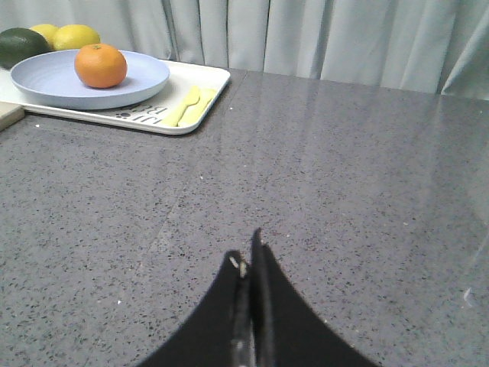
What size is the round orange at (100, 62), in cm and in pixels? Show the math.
Physical size: about 6.4 cm
Edges: (100, 43), (100, 87)
Apparent size = 87 - 43 = 44 px
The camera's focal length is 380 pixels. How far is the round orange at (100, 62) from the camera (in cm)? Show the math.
Distance = focal length * physical size / apparent size = 380 * 6.4 / 44 = 55.3 cm
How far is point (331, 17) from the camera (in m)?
0.68
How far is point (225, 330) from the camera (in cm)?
7.2
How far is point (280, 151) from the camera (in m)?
0.48
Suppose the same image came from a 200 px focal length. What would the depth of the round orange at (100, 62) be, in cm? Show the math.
Distance = focal length * physical size / apparent size = 200 * 6.4 / 44 = 29.1 cm
